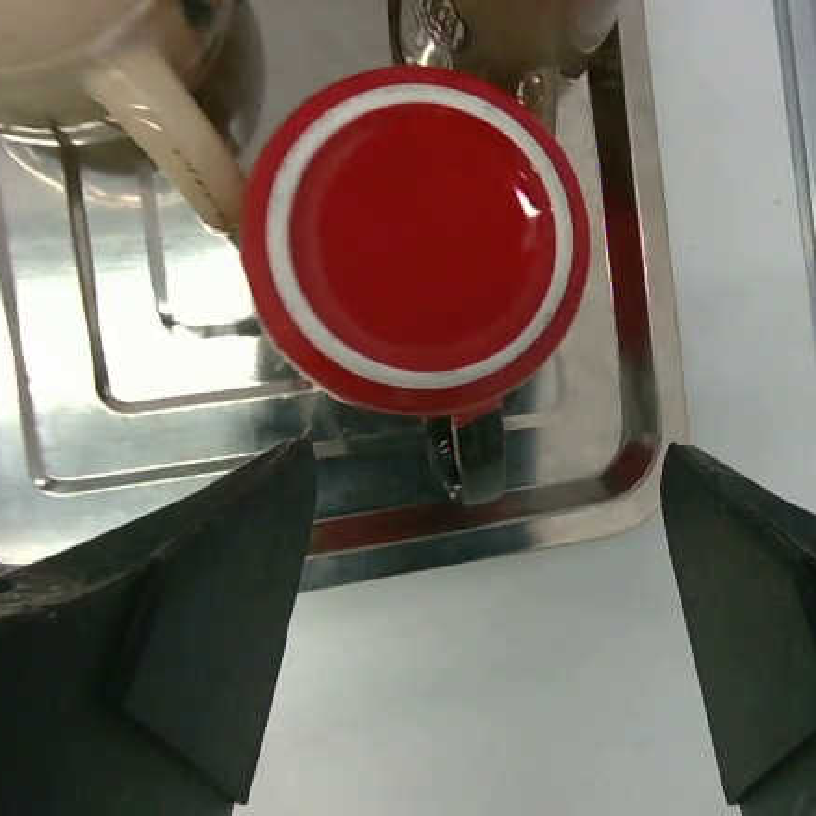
To bring the cream mug at 43,21 within the gripper's grasp, should the gripper travel toward the camera image's left side?
Yes.
Scanning this photo from top to bottom, which of the red mug at 414,230 or the cream mug at 43,21 do you reach last?
The red mug.
In a Cartesian frame with y pointing up over the image, would subtracting the y of the cream mug at 43,21 from the y of the red mug at 414,230 give a negative or positive number?
Negative.
Is a small leftward camera yaw a good way to centre the cream mug at 43,21?
Yes.
